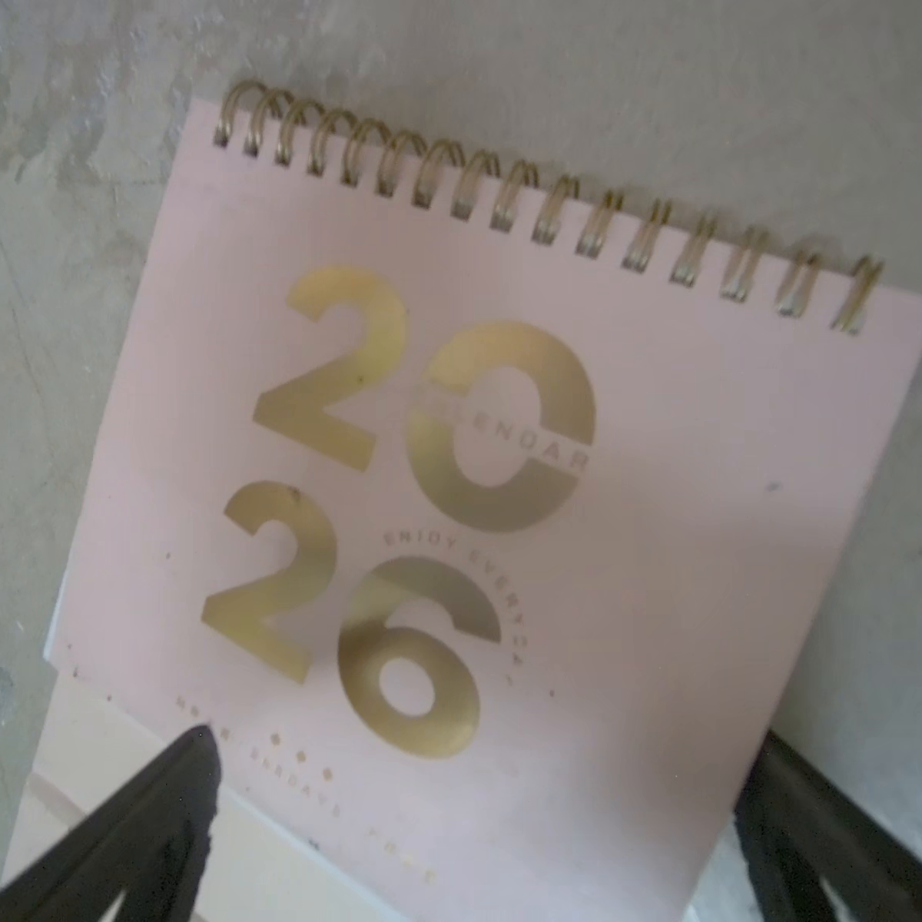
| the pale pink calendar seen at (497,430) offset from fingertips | right 0.4 cm; up 4.7 cm; forward 3.0 cm |
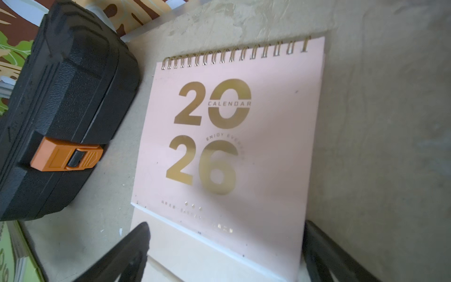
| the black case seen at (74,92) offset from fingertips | left 14.7 cm; up 5.9 cm; forward 9.2 cm |
